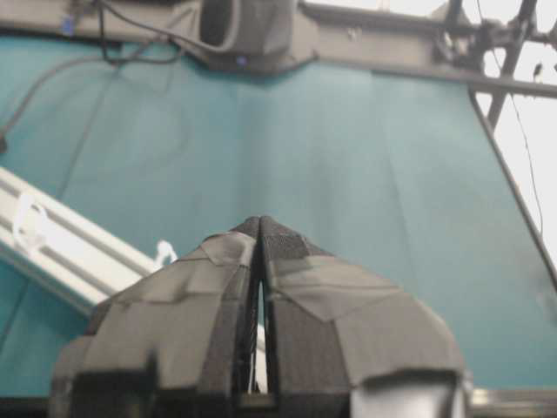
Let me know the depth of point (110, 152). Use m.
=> 0.574 m
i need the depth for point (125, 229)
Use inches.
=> 19.9 in
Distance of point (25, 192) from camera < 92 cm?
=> yep
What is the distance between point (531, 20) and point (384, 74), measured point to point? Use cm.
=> 22.9 cm
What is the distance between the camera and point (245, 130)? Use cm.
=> 63.1 cm
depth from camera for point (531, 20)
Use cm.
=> 77.8 cm
